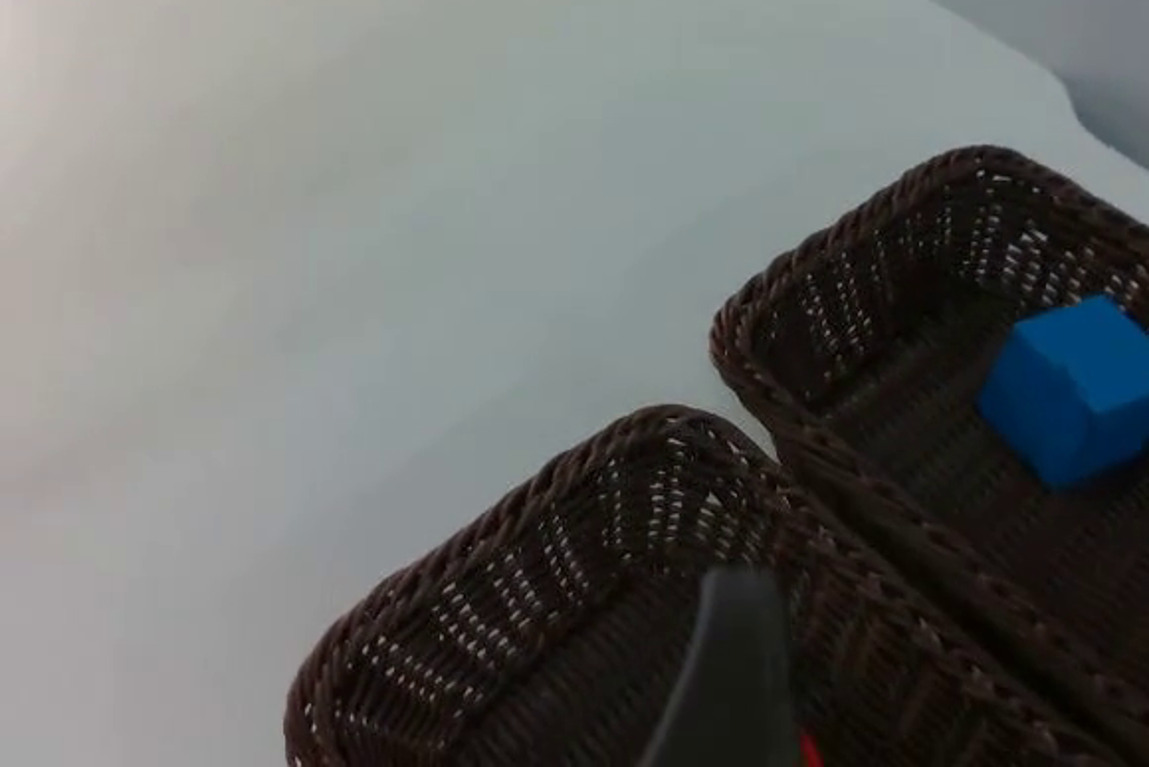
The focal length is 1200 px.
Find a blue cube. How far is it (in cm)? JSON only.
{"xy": [1080, 391], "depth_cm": 45.9}
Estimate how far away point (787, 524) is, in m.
0.432
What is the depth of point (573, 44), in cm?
70.7
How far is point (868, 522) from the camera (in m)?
0.429
